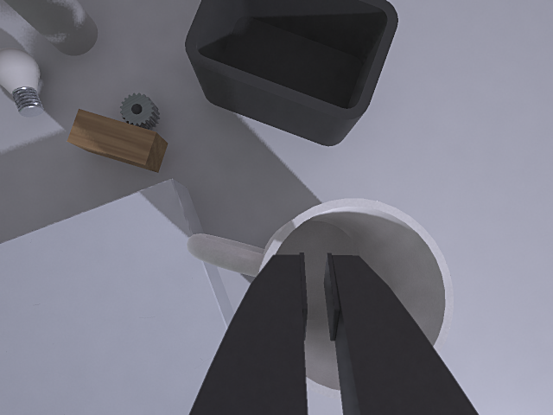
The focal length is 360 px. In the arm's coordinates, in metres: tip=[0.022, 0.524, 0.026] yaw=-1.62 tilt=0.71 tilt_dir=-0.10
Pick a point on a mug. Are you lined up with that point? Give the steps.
Mug: pixel (365, 238)
Spot straight below the gripper: (289, 252)
Offset right in the picture ≈ 0.041 m
Offset up in the picture ≈ 0.009 m
Picture right, in the arm's axes = (cos(yaw), sin(yaw)) = (cos(-1.62), sin(-1.62)) = (-0.049, -0.999)
Picture up, in the arm's axes = (-sin(yaw), cos(yaw)) = (0.999, -0.049)
Move = offset right × picture right + offset up × picture up = 0.041 × (-0.049, -0.999) + 0.009 × (0.999, -0.049) = (0.007, -0.041) m
Goal = tip + move = (0.022, 0.524) + (0.007, -0.041) = (0.029, 0.483) m
Distance to move = √(0.007² + (-0.041)²) = 0.042 m
Lined up (within 0.02 m)? 0.042 ≥ 0.02, so no
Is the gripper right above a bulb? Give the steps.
Bulb: pixel (21, 79)
Spot straight below the gripper: (289, 252)
Offset right in the picture ≈ -0.168 m
Offset up in the picture ≈ 0.105 m
Picture right, in the arm's axes = (cos(yaw), sin(yaw)) = (cos(-1.62), sin(-1.62)) = (-0.049, -0.999)
Picture up, in the arm's axes = (-sin(yaw), cos(yaw)) = (0.999, -0.049)
Move = offset right × picture right + offset up × picture up = -0.168 × (-0.049, -0.999) + 0.105 × (0.999, -0.049) = (0.113, 0.163) m
Goal = tip + move = (0.022, 0.524) + (0.113, 0.163) = (0.135, 0.687) m
Distance to move = √(0.113² + 0.163²) = 0.198 m
Lined up (within 0.02 m)? 0.198 ≥ 0.02, so no
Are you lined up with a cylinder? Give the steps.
Cylinder: pixel (60, 23)
Spot straight below the gripper: (289, 252)
Offset right in the picture ≈ -0.140 m
Offset up in the picture ≈ 0.134 m
Picture right, in the arm's axes = (cos(yaw), sin(yaw)) = (cos(-1.62), sin(-1.62)) = (-0.049, -0.999)
Picture up, in the arm's axes = (-sin(yaw), cos(yaw)) = (0.999, -0.049)
Move = offset right × picture right + offset up × picture up = -0.140 × (-0.049, -0.999) + 0.134 × (0.999, -0.049) = (0.141, 0.133) m
Goal = tip + move = (0.022, 0.524) + (0.141, 0.133) = (0.163, 0.657) m
Distance to move = √(0.141² + 0.133²) = 0.194 m
Lined up (within 0.02 m)? 0.194 ≥ 0.02, so no
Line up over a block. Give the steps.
Block: pixel (117, 140)
Spot straight below the gripper: (289, 252)
Offset right in the picture ≈ -0.105 m
Offset up in the picture ≈ 0.066 m
Picture right, in the arm's axes = (cos(yaw), sin(yaw)) = (cos(-1.62), sin(-1.62)) = (-0.049, -0.999)
Picture up, in the arm's axes = (-sin(yaw), cos(yaw)) = (0.999, -0.049)
Move = offset right × picture right + offset up × picture up = -0.105 × (-0.049, -0.999) + 0.066 × (0.999, -0.049) = (0.071, 0.102) m
Goal = tip + move = (0.022, 0.524) + (0.071, 0.102) = (0.093, 0.626) m
Distance to move = √(0.071² + 0.102²) = 0.124 m
Lined up already (within 0.02 m)? 0.124 ≥ 0.02, so no
